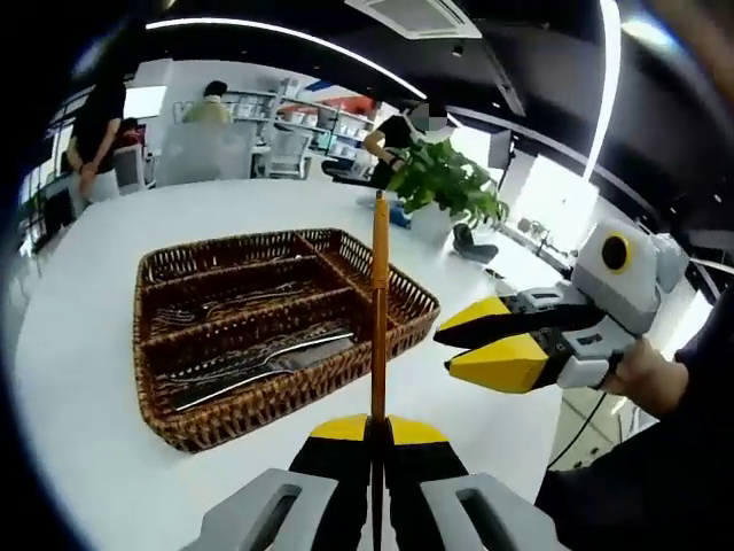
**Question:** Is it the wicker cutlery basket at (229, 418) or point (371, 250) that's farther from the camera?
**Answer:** Point (371, 250).

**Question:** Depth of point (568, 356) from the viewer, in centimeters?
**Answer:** About 9.4 cm.

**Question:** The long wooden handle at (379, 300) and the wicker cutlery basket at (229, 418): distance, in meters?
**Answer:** About 0.137 m.

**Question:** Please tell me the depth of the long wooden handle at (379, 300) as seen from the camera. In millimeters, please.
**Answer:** About 113 mm.

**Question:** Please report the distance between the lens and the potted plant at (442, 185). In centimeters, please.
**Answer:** About 59.3 cm.

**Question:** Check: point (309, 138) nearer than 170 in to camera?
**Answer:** Yep.

